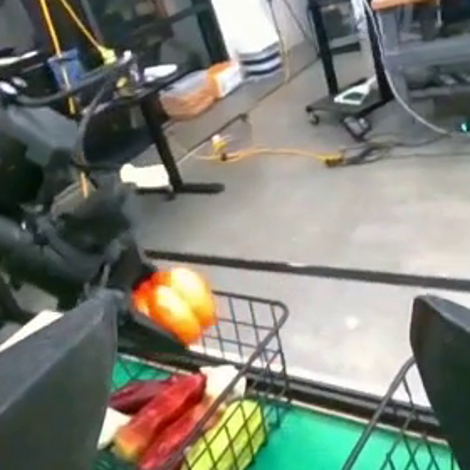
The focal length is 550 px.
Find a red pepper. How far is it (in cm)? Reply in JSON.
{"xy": [183, 393], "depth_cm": 60.8}
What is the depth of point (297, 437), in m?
0.57
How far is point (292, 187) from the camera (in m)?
3.41
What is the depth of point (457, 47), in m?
2.99
